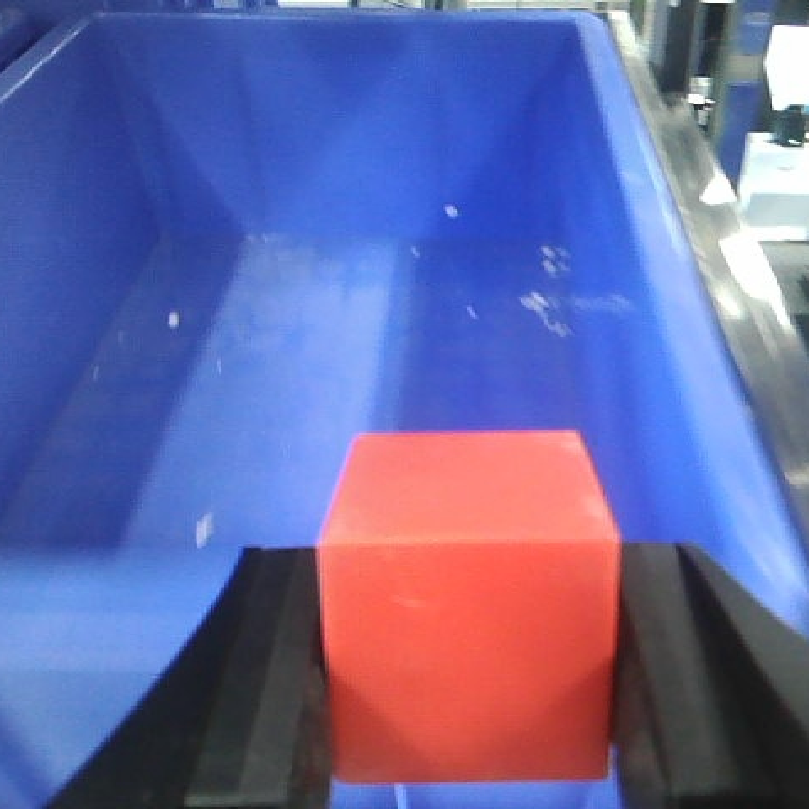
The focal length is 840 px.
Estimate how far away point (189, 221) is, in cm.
66.2
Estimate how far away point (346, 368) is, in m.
0.54
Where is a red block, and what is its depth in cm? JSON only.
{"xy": [467, 592], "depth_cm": 9.5}
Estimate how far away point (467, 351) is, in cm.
55.8
